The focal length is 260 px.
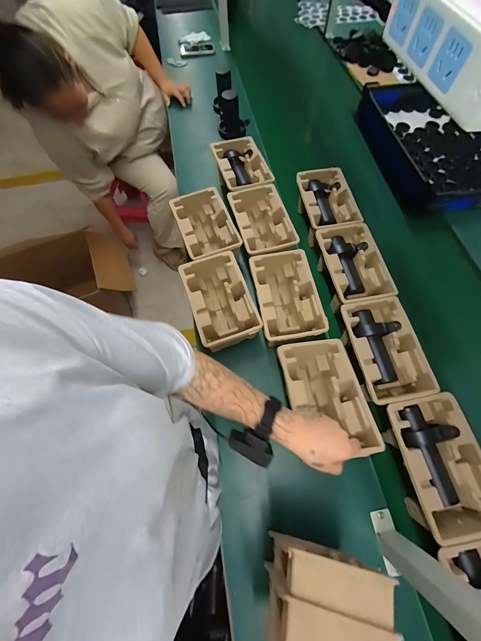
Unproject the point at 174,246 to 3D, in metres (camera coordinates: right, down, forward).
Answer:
(-0.362, -0.425, 1.440)

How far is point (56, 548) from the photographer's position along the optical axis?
16.9cm

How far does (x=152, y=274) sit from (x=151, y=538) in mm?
1519

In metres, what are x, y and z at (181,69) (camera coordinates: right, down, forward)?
(-0.286, -1.229, 1.177)

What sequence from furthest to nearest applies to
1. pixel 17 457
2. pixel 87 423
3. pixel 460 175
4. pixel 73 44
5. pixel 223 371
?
pixel 460 175 → pixel 73 44 → pixel 223 371 → pixel 87 423 → pixel 17 457

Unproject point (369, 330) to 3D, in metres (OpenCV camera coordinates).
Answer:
(0.304, 0.016, 0.613)

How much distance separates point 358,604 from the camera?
35.7cm

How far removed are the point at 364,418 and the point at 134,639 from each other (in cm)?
42.9

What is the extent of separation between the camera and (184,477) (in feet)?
1.101

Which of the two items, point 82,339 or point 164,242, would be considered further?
point 164,242

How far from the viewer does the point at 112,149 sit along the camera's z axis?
1028mm

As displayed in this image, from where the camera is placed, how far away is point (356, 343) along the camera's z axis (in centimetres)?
59.1

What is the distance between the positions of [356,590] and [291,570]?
0.082 metres

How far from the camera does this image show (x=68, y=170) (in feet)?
3.187

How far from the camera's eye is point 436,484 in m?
0.513

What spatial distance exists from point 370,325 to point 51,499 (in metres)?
0.615

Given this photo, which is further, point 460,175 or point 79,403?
point 460,175

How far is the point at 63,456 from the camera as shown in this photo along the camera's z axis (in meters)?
0.185

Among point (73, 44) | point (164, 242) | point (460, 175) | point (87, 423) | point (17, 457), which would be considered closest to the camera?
point (17, 457)

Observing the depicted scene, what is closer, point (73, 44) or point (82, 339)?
point (82, 339)

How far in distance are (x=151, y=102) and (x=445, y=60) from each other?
1.180 m

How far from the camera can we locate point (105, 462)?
0.210m

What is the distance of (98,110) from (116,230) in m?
0.496
